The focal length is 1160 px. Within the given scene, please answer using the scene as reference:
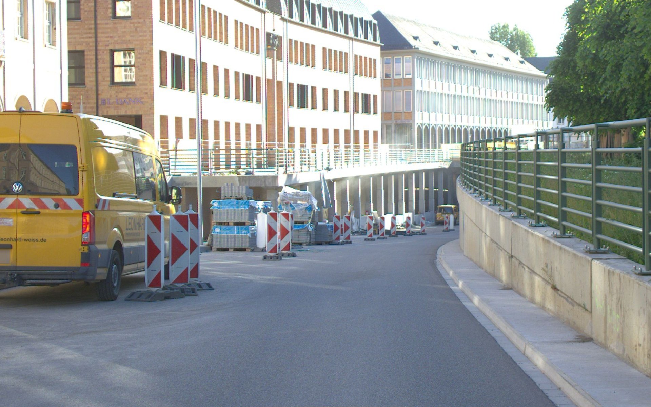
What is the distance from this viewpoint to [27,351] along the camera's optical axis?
35.3 feet

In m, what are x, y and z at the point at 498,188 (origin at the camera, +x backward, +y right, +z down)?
(-22.87, 3.45, -0.22)

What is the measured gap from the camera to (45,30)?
5114 centimetres

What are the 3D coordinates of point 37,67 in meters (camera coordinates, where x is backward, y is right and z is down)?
(-50.39, -12.38, -5.67)

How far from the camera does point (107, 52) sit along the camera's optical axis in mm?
66901

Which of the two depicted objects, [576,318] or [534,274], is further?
[534,274]

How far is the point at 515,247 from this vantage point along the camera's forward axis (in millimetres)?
17244

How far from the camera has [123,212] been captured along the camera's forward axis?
1545cm

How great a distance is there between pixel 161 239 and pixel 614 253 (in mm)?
7249

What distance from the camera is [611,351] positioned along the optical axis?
990cm

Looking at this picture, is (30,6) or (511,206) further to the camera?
(30,6)

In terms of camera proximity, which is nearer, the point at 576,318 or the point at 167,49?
the point at 576,318

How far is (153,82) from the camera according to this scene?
66575 millimetres

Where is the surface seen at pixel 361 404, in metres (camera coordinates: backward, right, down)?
(-8.23, 0.27, 1.44)

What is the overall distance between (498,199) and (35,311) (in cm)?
1115

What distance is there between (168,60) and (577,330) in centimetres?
5740

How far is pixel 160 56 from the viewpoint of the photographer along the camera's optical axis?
66438 mm

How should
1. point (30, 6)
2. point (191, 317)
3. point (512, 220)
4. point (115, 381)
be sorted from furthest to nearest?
point (30, 6) > point (512, 220) > point (191, 317) > point (115, 381)

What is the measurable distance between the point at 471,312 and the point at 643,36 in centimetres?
1979

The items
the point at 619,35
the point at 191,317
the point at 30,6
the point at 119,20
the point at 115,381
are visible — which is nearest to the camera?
the point at 115,381

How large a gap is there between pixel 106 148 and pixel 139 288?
11.4 feet

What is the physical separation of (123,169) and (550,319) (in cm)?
675

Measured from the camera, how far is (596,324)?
35.5 ft
